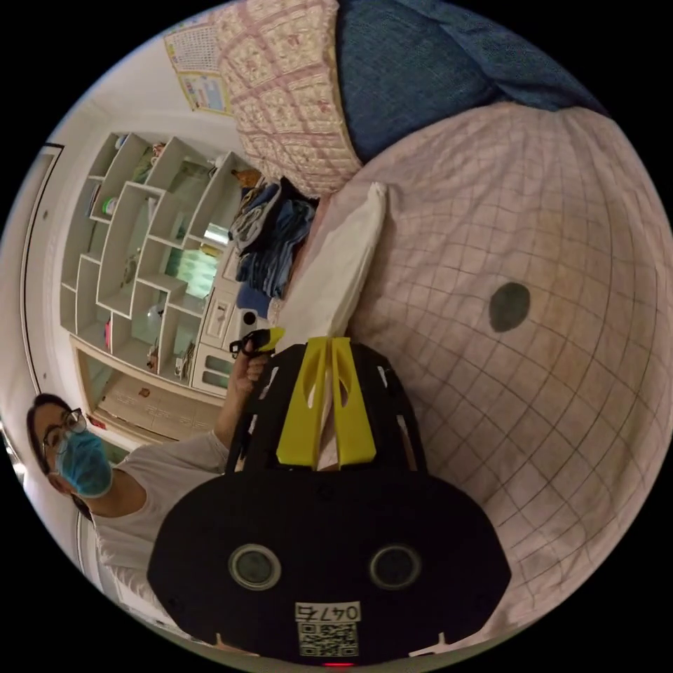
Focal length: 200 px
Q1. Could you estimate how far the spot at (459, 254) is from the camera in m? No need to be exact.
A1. Approximately 0.17 m.

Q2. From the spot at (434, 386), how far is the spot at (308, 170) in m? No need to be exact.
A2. I get 0.82 m.

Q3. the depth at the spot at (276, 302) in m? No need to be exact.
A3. I'd say 1.18 m.

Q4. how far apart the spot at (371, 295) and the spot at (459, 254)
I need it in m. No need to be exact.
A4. approx 0.14 m

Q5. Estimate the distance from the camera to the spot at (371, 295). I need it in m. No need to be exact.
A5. Maybe 0.29 m.

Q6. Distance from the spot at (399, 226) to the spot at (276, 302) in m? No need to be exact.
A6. Just about 1.04 m.

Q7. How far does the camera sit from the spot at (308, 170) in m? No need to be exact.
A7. The camera is 0.57 m from the spot at (308, 170).

